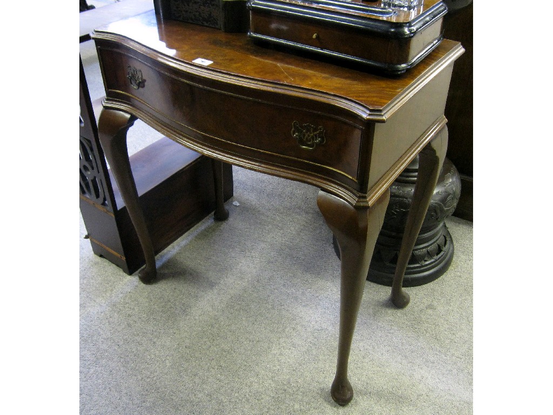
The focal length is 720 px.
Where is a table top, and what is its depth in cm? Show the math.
Location: (278, 63)
Edges: (95, 29), (419, 88)
Size in pixels = √((419 - 95)² + (88 - 29)²) = 329 px
Physical size ≈ 78.0 cm
Depth = focal length × physical size / size in pixels = 720 × 78.0 / 329 = 170.7 cm
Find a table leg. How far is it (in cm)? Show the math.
Location: (353, 271)
Edges: (342, 404), (355, 208)
Size in pixels = √((355 - 342)² + (404 - 208)²) = 196 px
Physical size ≈ 46.6 cm
Depth = focal length × physical size / size in pixels = 720 × 46.6 / 196 = 171.2 cm
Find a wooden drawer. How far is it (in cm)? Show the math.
Location: (237, 115)
Edges: (100, 62), (359, 158)
Size in pixels = √((359 - 100)² + (158 - 62)²) = 276 px
Physical size ≈ 65.7 cm
Depth = focal length × physical size / size in pixels = 720 × 65.7 / 276 = 171.4 cm
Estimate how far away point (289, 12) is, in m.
1.69
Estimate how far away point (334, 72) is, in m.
1.67
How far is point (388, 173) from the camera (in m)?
1.71
